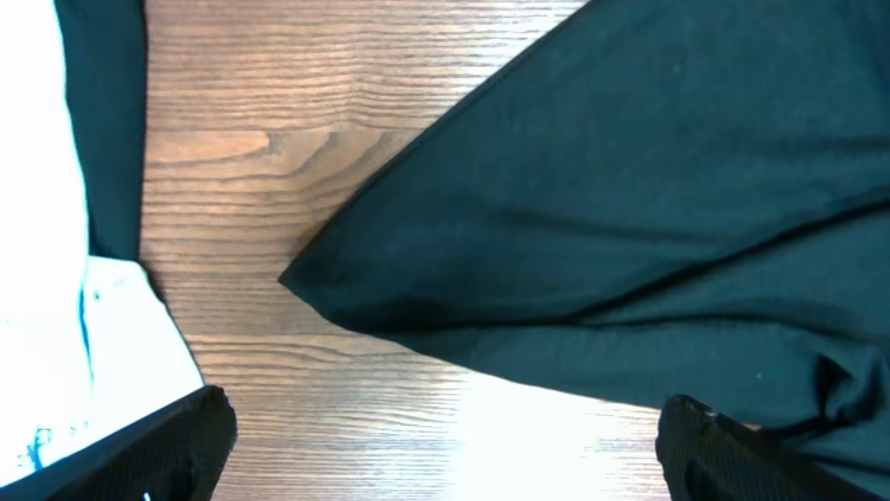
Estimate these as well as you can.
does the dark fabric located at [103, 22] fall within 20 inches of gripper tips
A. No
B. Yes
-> B
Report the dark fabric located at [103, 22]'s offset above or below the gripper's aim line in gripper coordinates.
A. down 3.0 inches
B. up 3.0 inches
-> B
